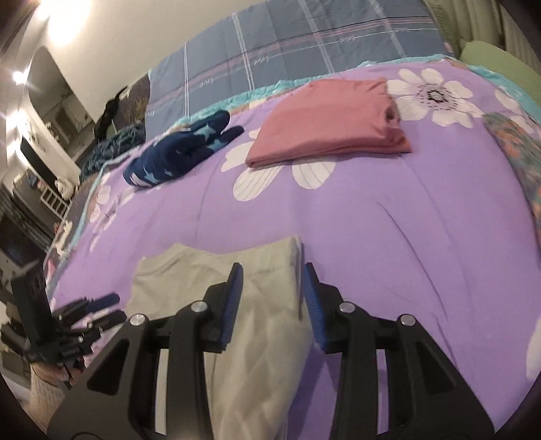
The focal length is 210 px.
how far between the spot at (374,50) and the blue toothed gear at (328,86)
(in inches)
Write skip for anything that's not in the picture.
skip

Point to the grey garment, then give the depth in inches. Write skip for anything that's not in the picture.
(203,281), 7.4 in

checking depth order, the spot at (133,227) or the folded pink garment nearer the camera? Write skip for anything that's not in the picture.
The folded pink garment.

Relative to the camera, is the crumpled navy star-print garment farther off than the spot at (214,370)? Write skip for anything that's not in the picture.
Yep.

